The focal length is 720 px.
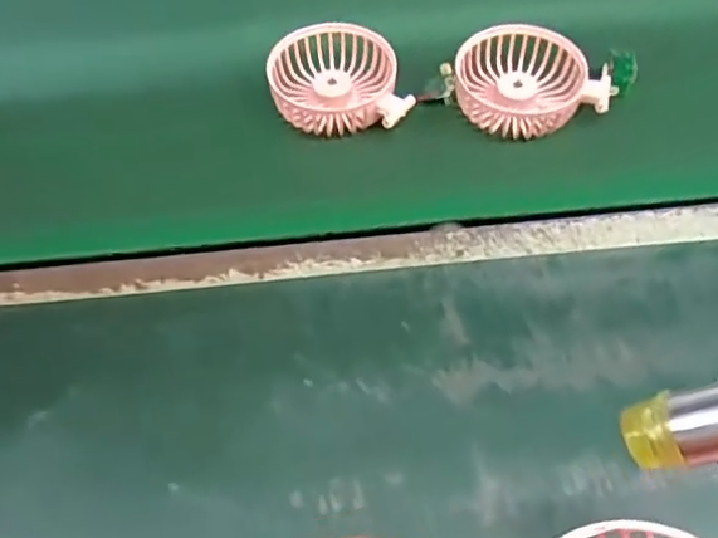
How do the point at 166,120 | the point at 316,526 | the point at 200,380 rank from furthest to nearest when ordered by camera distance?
1. the point at 166,120
2. the point at 200,380
3. the point at 316,526

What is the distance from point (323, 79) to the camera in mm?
506

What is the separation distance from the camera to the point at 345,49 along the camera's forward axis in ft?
1.72

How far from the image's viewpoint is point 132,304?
0.42 meters

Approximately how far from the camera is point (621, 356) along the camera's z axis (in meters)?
0.39

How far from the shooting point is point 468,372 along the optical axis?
1.283 feet

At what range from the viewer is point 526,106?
50.0 centimetres

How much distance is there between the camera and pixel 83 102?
23.08 inches

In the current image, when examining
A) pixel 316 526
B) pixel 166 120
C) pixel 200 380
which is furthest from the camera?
pixel 166 120

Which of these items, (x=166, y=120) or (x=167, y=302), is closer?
(x=167, y=302)

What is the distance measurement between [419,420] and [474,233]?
128 mm

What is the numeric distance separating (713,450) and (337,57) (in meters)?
0.39

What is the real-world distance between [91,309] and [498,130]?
28.6 centimetres

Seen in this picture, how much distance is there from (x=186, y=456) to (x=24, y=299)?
5.58 inches

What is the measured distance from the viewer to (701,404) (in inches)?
8.91

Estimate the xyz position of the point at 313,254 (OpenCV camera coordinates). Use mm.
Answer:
(-28, -9, 439)

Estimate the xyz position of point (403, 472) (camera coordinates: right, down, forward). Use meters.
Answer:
(0.022, 0.102, 0.363)

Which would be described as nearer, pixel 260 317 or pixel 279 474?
pixel 279 474

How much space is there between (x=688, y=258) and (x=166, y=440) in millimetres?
313

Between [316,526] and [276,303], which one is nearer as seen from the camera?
[316,526]

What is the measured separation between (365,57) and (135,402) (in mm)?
289

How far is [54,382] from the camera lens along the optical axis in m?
0.40

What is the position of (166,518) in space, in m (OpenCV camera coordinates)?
(-0.095, 0.123, 0.356)
